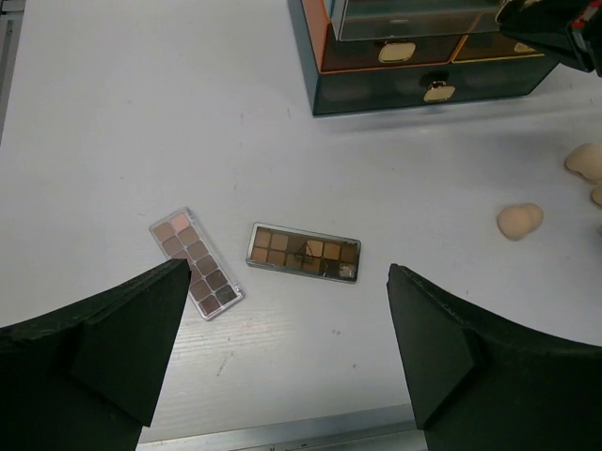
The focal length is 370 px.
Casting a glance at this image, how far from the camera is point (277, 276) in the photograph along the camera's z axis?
1.399 feet

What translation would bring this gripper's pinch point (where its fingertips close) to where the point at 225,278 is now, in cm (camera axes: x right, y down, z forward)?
(-8.0, 3.9, 26.8)

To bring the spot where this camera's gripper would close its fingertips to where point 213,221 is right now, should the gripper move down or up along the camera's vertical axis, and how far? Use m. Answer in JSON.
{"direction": "up", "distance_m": 0.026}

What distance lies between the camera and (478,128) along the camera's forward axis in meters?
0.516

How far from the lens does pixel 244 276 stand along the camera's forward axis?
424 millimetres

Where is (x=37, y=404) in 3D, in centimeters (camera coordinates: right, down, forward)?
(-4.8, 3.2, 6.6)

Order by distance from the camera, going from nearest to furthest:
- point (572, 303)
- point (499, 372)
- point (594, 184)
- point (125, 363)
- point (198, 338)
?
point (499, 372) → point (125, 363) → point (198, 338) → point (572, 303) → point (594, 184)

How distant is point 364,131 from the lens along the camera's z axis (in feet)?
1.649

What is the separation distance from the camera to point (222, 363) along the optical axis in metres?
0.391

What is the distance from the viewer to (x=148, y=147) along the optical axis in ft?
1.551

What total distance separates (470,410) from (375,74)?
44.2 centimetres

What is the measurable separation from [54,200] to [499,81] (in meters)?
0.596

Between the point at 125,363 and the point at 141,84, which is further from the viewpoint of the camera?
the point at 141,84

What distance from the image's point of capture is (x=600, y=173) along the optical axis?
1.571ft

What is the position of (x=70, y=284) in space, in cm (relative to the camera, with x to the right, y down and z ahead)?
(-25.8, 6.2, 40.9)

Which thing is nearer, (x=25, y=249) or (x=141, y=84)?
(x=25, y=249)

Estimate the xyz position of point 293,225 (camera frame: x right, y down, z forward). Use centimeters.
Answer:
(-1.0, -0.5, 44.9)

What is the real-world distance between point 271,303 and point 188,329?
9.4 cm

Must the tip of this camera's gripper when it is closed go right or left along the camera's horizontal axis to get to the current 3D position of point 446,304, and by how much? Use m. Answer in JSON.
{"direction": "right", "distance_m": 0.044}

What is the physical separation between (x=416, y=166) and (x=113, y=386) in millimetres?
460

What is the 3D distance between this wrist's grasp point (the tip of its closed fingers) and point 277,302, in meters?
0.276

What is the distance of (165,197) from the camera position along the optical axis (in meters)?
0.450

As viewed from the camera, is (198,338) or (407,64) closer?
(198,338)

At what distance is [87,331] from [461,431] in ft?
0.283

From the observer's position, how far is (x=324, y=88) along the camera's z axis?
0.460 meters

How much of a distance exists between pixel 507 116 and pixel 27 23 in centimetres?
70.5

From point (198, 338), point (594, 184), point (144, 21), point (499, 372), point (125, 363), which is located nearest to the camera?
point (499, 372)
